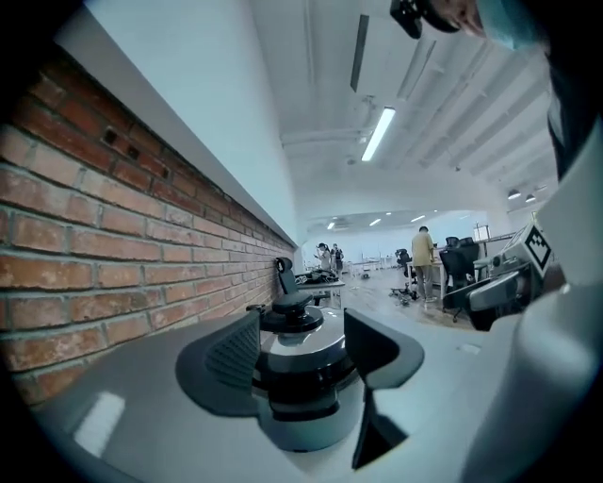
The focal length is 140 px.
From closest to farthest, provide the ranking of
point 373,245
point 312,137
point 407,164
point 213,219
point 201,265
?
point 201,265, point 213,219, point 312,137, point 407,164, point 373,245

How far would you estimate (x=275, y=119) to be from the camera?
143.9cm

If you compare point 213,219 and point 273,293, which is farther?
point 273,293

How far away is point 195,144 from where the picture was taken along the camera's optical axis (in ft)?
0.957

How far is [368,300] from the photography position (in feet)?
9.911

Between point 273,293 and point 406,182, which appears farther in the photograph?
point 406,182

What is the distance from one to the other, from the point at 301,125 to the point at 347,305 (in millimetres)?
3633

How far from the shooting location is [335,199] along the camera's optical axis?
3.242 meters

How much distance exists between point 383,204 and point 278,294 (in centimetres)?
320.9

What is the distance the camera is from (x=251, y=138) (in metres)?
0.656

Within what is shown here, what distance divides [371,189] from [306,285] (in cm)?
285.1

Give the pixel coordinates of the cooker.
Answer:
(300,395)

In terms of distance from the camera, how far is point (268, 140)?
1044mm

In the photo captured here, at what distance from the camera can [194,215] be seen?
0.436 metres

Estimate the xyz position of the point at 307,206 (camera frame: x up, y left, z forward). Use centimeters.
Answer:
(87.8, -17.6, 329.9)

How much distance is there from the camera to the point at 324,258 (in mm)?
3847

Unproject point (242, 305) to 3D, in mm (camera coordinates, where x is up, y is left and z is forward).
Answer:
(-343, 318, 718)

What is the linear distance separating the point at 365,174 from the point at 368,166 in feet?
0.873
